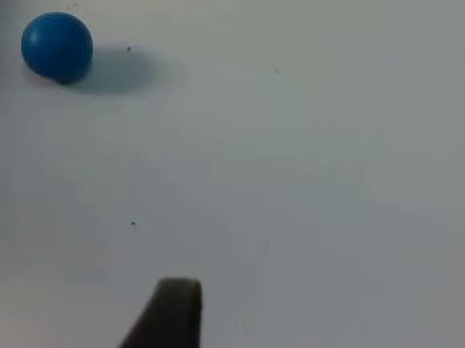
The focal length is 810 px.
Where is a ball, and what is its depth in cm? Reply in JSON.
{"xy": [57, 45], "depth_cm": 48.9}
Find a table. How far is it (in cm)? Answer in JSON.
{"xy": [407, 44], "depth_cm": 53.4}
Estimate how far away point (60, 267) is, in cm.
43.0
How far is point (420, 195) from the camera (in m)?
0.452
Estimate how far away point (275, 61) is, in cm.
52.7
